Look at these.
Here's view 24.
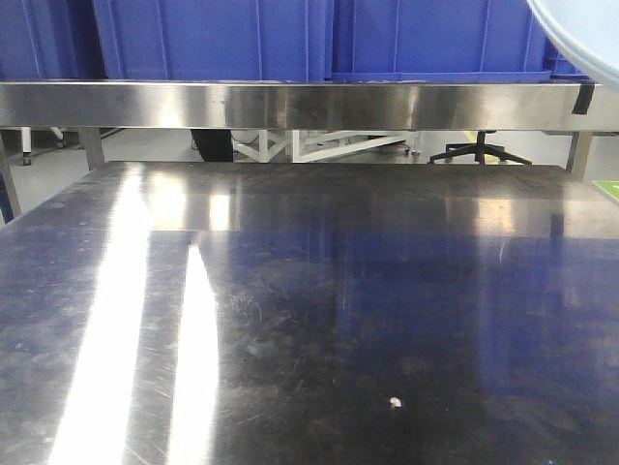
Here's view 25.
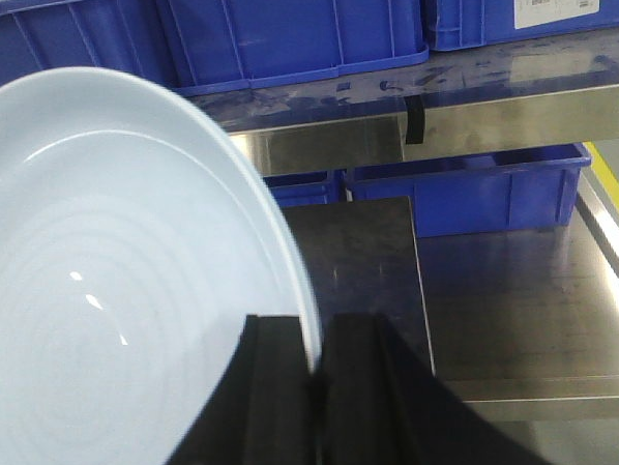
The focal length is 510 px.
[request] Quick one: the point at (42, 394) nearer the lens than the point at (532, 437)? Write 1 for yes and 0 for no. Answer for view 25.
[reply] 1
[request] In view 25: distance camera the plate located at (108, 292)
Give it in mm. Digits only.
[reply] 161
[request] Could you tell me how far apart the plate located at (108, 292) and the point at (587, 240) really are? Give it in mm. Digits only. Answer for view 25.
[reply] 1121
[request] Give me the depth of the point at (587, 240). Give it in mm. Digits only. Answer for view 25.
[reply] 1084
